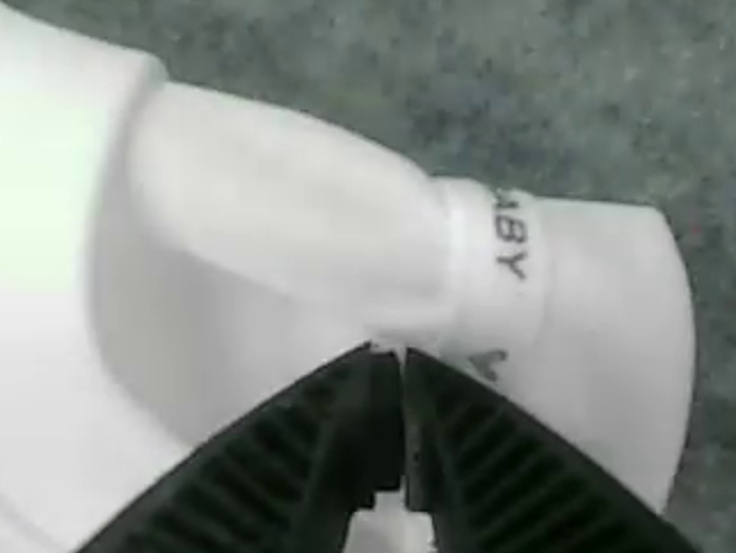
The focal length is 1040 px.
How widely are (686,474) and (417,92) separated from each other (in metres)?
0.060

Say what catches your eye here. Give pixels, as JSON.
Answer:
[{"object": "white shirt", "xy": [17, 231]}]

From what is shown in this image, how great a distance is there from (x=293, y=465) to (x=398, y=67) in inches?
1.73

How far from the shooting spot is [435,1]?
11.1 centimetres

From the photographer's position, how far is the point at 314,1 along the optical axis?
0.112 m

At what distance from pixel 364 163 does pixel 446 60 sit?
0.048ft

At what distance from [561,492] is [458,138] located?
0.041 metres

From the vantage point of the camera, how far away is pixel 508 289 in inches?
4.61

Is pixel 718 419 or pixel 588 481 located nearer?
pixel 588 481

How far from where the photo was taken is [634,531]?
0.313 feet

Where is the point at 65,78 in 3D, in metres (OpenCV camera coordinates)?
(-0.030, -0.020, 0.107)

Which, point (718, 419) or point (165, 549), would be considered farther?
point (718, 419)

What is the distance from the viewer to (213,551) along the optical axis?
9.6cm

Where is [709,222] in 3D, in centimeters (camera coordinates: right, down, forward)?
(4.0, -0.6, 11.8)

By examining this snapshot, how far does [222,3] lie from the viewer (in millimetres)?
113

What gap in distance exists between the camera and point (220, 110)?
113 millimetres

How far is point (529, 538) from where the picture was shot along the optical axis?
0.097 metres

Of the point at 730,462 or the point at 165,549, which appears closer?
the point at 165,549
